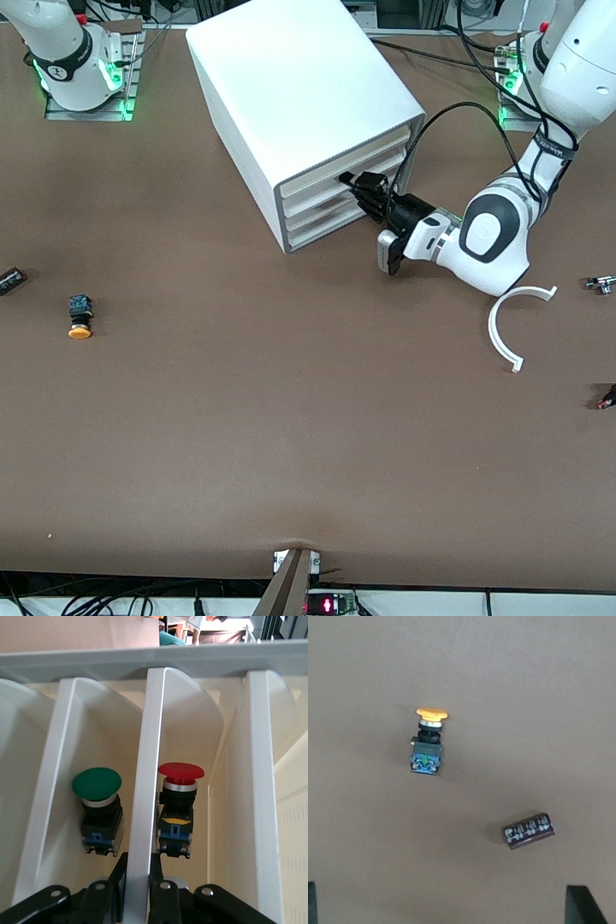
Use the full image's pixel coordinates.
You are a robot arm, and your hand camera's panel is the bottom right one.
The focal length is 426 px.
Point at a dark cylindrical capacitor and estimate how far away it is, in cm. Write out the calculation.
Location: (530, 831)
Edges: (505, 838), (551, 822)
Apparent size = √((551 − 505)² + (838 − 822)²) = 49 px
True size ≈ 6.2 cm
Distance = focal length × true size / apparent size = 426 × 6.2 / 49 = 53.9 cm
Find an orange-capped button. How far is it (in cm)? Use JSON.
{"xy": [427, 744], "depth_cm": 52.4}
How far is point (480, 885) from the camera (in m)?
0.578
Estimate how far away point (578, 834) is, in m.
0.567
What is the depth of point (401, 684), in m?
0.541
